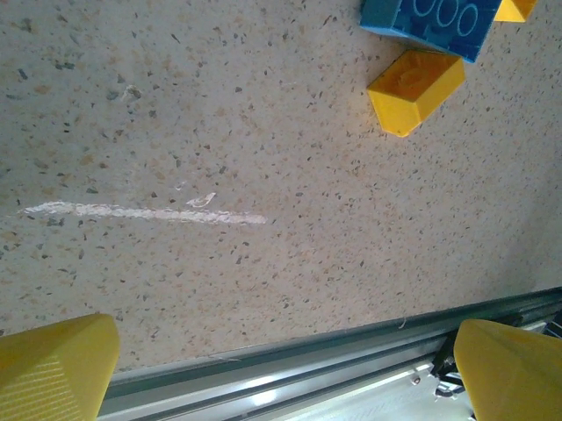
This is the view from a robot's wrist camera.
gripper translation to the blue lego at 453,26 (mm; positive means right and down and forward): (75, -77, 109)
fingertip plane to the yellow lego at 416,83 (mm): 101
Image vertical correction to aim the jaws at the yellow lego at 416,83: up
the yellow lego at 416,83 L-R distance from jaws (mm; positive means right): 60
